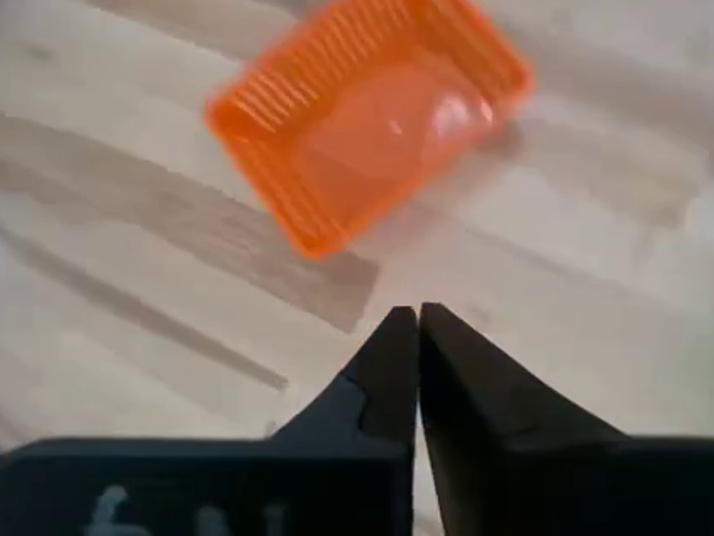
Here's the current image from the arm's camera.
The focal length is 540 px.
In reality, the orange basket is 16.2cm wide.
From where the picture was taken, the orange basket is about 35.4cm away.
